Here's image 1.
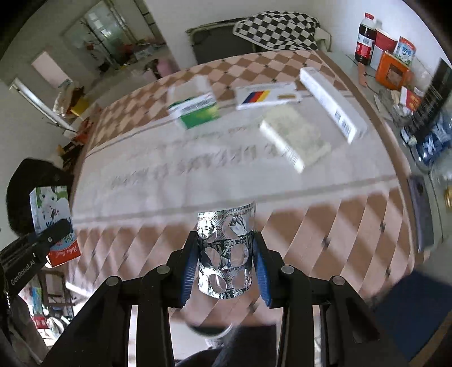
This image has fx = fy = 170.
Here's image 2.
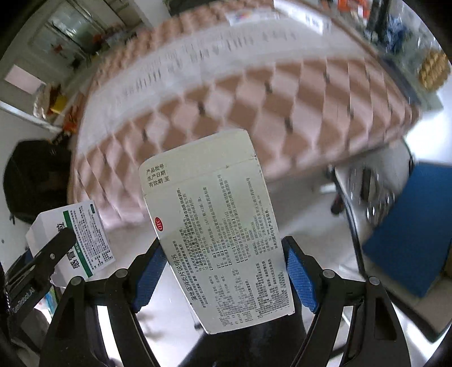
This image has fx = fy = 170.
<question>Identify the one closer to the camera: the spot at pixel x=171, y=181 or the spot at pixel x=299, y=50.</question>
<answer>the spot at pixel x=171, y=181</answer>
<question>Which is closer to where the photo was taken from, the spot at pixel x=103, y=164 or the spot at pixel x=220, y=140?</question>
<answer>the spot at pixel x=220, y=140</answer>
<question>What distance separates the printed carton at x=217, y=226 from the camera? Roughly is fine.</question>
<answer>4 inches</answer>
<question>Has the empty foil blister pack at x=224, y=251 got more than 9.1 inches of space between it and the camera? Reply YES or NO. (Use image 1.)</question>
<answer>NO</answer>
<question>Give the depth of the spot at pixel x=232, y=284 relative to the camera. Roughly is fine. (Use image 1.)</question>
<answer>4 inches</answer>
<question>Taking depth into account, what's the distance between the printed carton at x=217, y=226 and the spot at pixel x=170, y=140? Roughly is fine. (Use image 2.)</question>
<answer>8 inches</answer>
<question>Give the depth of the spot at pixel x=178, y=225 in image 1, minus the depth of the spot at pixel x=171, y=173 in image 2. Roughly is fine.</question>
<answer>7 inches</answer>
